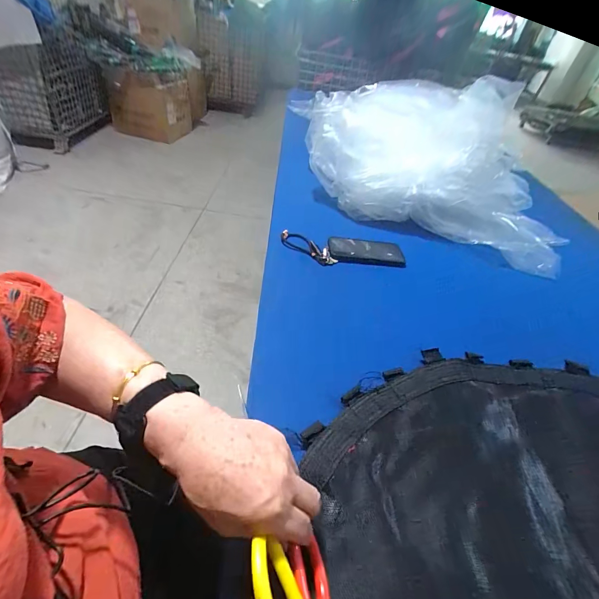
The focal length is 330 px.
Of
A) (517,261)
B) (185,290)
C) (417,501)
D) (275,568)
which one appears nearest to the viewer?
(275,568)

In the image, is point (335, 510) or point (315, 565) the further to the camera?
point (335, 510)

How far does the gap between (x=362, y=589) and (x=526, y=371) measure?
399mm

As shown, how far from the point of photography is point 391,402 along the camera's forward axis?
0.454 m

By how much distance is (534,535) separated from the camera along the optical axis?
0.368 m

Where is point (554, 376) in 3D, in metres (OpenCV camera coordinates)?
(0.395, 0.120, 0.510)

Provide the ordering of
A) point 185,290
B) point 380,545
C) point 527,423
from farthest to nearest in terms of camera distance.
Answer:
point 185,290, point 527,423, point 380,545

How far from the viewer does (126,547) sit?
342mm

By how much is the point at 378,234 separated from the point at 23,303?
75.0 centimetres

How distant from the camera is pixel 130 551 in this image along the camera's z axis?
1.130 ft

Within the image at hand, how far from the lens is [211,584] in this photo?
38.1 cm

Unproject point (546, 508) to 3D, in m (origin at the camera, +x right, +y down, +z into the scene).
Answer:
(0.296, 0.251, 0.394)

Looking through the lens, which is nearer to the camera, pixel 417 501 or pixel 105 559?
pixel 105 559

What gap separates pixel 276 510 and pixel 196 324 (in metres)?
1.300

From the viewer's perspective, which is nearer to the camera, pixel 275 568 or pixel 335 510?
pixel 275 568

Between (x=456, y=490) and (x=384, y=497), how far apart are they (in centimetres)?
9.4

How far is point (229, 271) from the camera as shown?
5.807 ft

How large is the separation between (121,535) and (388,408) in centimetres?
33.7

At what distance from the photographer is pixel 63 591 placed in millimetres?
266

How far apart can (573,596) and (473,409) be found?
0.654ft

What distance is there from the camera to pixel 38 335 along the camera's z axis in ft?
0.959

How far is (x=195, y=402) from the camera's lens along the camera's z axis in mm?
290

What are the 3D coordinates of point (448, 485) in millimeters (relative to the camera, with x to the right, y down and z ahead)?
(179, 223, 393)
